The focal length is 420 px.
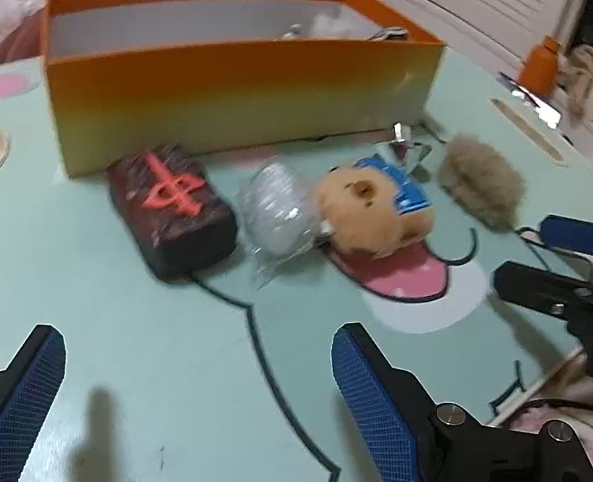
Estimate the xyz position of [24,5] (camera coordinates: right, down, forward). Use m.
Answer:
(-0.436, -0.402, 0.507)

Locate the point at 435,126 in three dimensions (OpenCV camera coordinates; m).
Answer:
(0.108, -0.083, 0.296)

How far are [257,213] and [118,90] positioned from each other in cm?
8.4

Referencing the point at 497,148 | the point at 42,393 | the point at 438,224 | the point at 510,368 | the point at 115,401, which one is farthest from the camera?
the point at 497,148

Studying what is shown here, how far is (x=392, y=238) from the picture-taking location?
0.576 feet

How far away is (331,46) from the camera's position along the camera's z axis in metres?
0.200

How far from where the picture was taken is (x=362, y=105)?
246mm

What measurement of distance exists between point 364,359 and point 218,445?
0.212 ft

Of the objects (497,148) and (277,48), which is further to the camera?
(497,148)

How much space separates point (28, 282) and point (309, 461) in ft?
0.433

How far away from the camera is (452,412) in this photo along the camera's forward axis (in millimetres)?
79

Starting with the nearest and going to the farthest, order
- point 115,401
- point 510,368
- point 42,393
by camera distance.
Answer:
point 42,393 < point 115,401 < point 510,368

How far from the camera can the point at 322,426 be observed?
0.460ft

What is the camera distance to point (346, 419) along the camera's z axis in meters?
0.144

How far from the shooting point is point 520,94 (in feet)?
2.358

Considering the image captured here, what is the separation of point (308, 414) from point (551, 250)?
0.192 m

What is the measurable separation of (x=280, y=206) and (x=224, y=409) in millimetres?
80

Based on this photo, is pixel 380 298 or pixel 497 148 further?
pixel 497 148

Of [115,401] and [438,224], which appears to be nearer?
[115,401]

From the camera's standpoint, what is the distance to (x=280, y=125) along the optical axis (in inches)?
9.01

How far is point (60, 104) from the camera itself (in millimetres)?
155

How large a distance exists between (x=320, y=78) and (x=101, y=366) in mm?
177

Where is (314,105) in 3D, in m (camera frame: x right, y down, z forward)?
(0.012, -0.076, 0.228)
